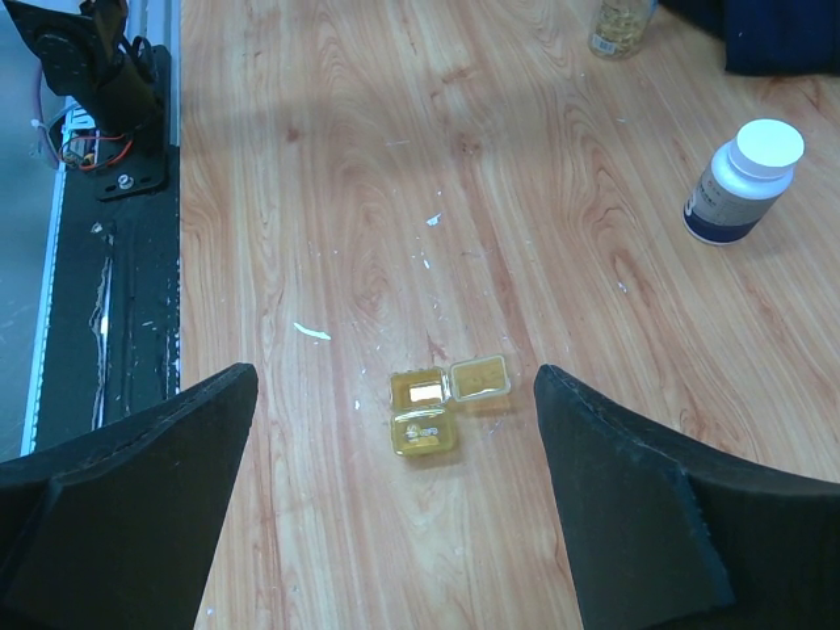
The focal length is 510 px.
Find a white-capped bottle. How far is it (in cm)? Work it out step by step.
Location: (748, 176)
Endpoints: (714, 156), (771, 205)
Span in the image = sqrt((771 - 714)**2 + (205 - 156)**2) = 75 px
Actual span ~ 4.9 cm
Depth = focal length * actual span / span in the image = 510 * 4.9 / 75 = 33.3 cm
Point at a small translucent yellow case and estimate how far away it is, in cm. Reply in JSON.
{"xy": [421, 420], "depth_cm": 34.3}
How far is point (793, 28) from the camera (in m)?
0.424
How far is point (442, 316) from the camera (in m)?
0.396
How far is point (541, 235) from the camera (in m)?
0.414
